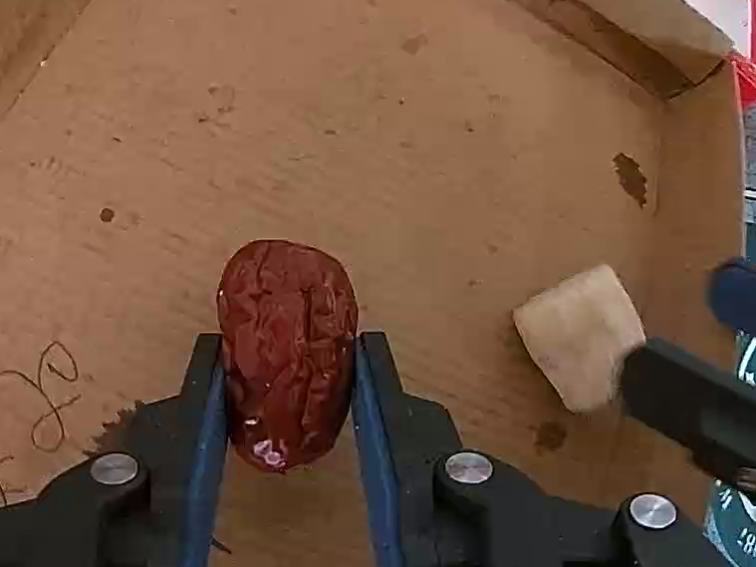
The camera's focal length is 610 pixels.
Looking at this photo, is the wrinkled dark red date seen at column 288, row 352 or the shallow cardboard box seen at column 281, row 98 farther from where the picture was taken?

shallow cardboard box

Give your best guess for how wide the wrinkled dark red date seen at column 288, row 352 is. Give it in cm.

2.5

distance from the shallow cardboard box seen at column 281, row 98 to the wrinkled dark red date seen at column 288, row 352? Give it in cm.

8.0

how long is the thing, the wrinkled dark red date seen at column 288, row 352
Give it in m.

0.044

